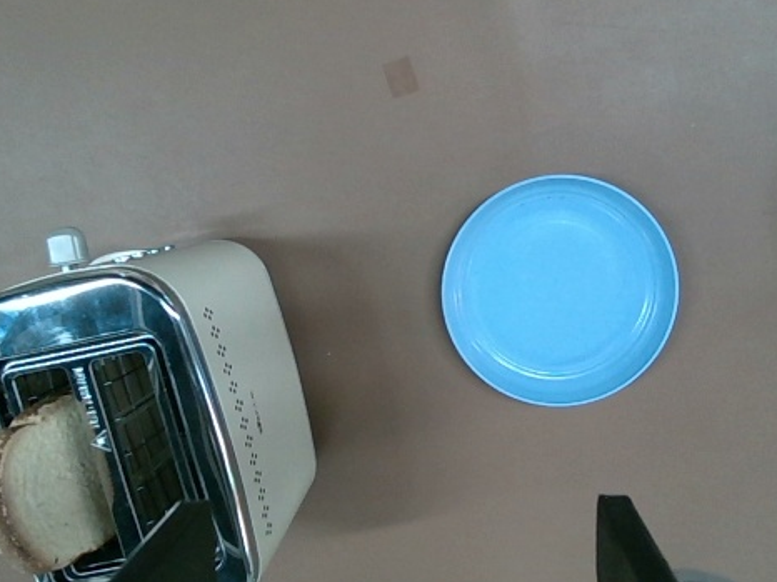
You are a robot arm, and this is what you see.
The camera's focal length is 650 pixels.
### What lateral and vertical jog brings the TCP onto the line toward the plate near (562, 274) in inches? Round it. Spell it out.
Four inches to the right; one inch up

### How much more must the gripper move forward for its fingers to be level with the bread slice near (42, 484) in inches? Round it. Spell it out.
Eight inches

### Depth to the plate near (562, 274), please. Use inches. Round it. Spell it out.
Twenty-two inches

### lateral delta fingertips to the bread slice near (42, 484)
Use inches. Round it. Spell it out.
Nine inches to the left

